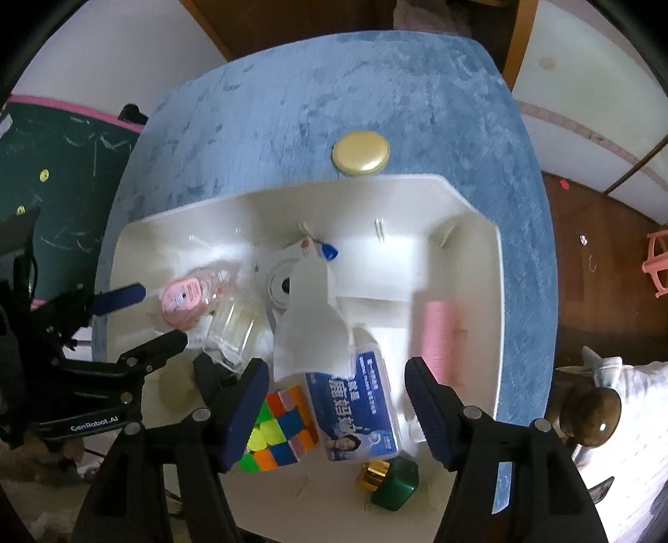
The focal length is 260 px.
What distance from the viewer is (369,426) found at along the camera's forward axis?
162 millimetres

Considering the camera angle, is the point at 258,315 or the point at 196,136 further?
the point at 196,136

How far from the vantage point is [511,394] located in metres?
0.17

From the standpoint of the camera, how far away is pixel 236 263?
0.778 feet

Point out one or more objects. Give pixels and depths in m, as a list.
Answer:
- pink roller comb (438, 334): 0.170 m
- bin (471, 217): 0.136 m
- colour cube (279, 430): 0.154 m
- blue label (355, 401): 0.167 m
- gold cap (374, 475): 0.160 m
- correction tape (185, 298): 0.192 m

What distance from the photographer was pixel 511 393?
0.556 ft

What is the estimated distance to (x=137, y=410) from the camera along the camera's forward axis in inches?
3.68

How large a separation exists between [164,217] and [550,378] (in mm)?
358

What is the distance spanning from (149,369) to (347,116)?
0.29 meters

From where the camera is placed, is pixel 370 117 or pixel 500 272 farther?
pixel 370 117

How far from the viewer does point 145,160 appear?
31.5 centimetres

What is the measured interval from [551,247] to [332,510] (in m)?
0.29

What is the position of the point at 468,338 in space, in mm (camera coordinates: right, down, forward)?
(84, 28, 150)

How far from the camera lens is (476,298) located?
14.0cm

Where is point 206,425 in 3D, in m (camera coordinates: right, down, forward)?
(-0.042, 0.041, 0.066)

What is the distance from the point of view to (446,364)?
0.17 metres

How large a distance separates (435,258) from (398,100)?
0.622 ft

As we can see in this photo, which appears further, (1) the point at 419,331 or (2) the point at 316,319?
(1) the point at 419,331
